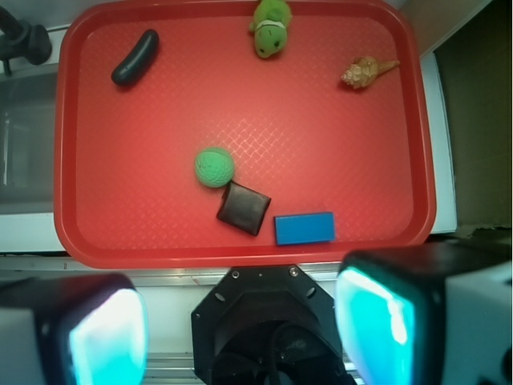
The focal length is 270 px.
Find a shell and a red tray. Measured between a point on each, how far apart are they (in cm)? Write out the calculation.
Shell: pixel (367, 72), depth: about 27.1 cm
Red tray: pixel (240, 250), depth: about 27.3 cm
Gap in the image plane: about 22.9 cm
Depth gap = 27.3 - 27.1 = 0.2 cm
Total distance = sqrt(gap in the image plane^2 + depth gap^2) = sqrt(22.9^2 + 0.2^2) = 22.9 cm
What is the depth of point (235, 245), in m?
0.281
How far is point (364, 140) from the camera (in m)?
0.292
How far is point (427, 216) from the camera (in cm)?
27.3
